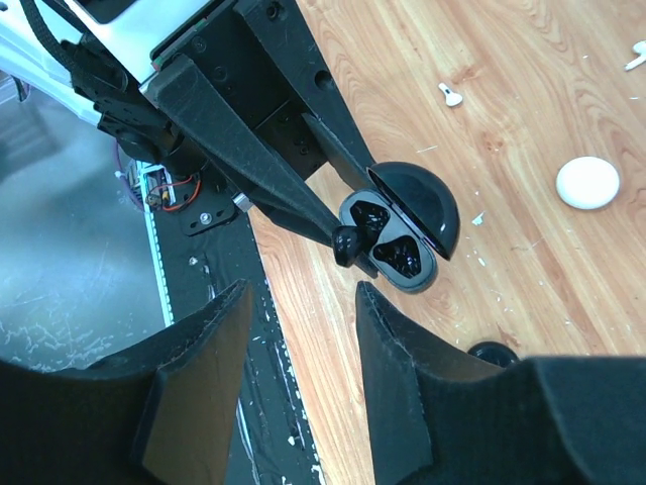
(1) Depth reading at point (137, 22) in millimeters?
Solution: 154 mm
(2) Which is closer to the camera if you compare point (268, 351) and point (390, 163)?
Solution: point (390, 163)
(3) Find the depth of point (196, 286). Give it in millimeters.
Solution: 443 mm
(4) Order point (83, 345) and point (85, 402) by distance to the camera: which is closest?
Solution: point (85, 402)
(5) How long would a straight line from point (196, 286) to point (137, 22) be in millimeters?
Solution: 328 mm
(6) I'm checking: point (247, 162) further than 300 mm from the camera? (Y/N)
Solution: N
